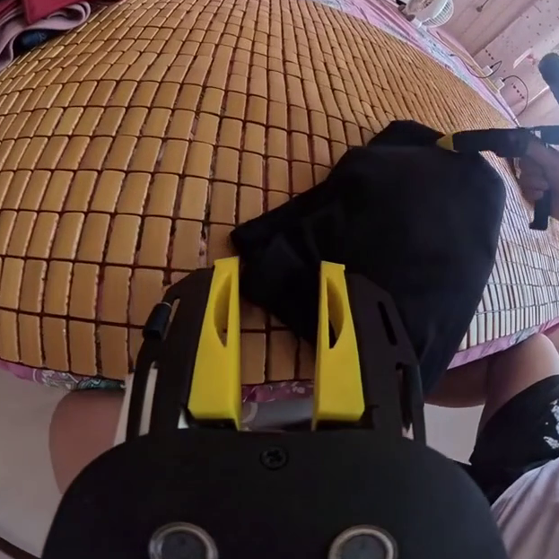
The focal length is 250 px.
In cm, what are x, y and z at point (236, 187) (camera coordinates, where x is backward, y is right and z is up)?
(-21.6, -3.9, 8.2)

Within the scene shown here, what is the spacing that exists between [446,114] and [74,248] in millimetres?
709

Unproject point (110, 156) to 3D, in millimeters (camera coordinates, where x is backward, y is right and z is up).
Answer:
(-184, -155, 109)

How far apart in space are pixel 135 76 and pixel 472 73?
1494mm

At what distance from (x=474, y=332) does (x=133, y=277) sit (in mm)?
382

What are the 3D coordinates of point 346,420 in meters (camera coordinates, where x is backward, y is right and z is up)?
(-0.063, 0.018, -0.039)

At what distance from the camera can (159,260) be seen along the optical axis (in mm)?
180

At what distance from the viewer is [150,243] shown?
0.181m

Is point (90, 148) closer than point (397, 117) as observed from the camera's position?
Yes

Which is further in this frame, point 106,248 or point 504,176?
point 504,176

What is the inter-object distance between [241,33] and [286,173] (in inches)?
11.74

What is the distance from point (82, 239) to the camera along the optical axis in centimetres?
16.5

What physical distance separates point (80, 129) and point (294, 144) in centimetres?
22.9

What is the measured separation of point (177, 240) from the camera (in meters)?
0.188

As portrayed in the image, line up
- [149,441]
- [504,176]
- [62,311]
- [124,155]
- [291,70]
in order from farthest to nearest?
[504,176], [291,70], [124,155], [62,311], [149,441]

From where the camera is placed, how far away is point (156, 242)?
0.183 m

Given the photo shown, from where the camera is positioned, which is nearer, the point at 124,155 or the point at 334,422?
the point at 334,422

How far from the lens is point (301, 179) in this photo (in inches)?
9.44

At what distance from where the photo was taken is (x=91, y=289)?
0.527ft

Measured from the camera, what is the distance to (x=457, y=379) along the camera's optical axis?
489mm

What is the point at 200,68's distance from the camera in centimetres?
23.8

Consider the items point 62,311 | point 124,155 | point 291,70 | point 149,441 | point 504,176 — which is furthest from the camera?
point 504,176

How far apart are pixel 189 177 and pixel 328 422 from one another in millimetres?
212
